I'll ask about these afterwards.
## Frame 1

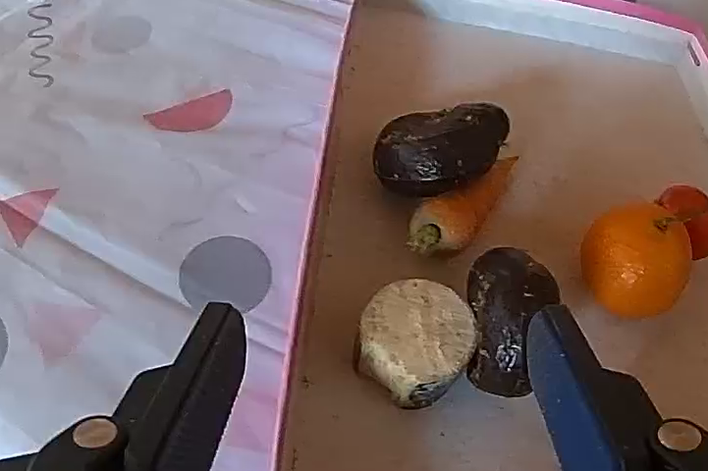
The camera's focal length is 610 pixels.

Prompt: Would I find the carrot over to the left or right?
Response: right

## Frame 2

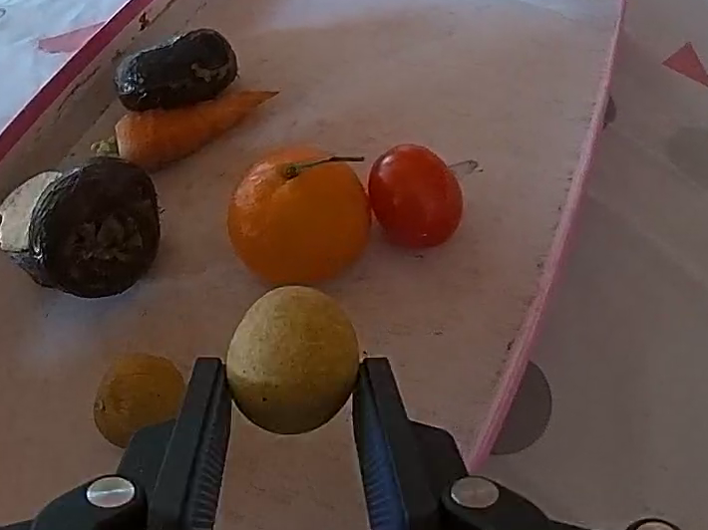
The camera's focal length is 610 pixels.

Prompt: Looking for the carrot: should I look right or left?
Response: left

